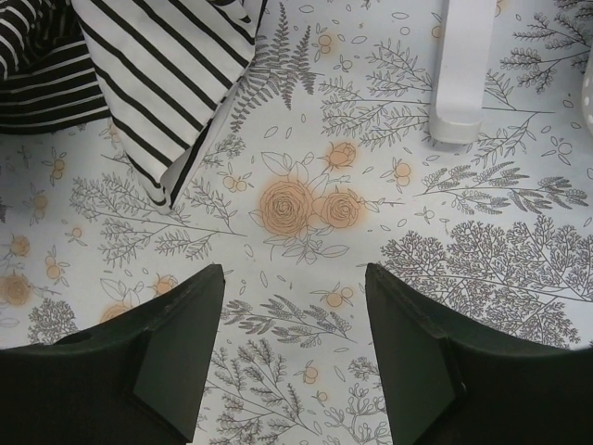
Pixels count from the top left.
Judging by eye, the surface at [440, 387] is 7.1 centimeters from the camera.
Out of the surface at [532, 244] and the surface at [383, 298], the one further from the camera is the surface at [532, 244].
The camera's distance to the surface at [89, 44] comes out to 24.9 centimeters.
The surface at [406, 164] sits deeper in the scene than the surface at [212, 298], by 12.7 centimeters.
